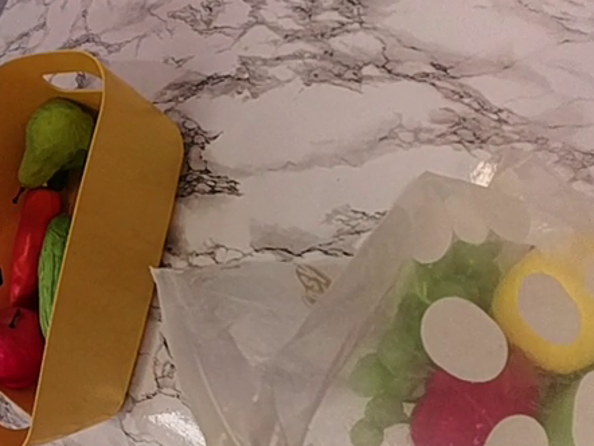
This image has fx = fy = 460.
- How far from the point at (382, 57) is the point at (303, 62), in centimeters? Digits only.
= 6.4
- For this photo, is the point at (51, 343) or the point at (303, 62) closer to the camera?
= point at (51, 343)
- How much distance separates the camera from the point at (168, 101), in centimeters? Digits only.
= 40.4
- Report the depth value at the point at (344, 26). In centimeters, please. Digits only.
= 35.0
- What distance separates the point at (382, 57) from the camera, in centimeters? Digits only.
= 33.3
- Depth estimate for the point at (246, 27), please. In centimeters, please. Digits only.
= 38.6
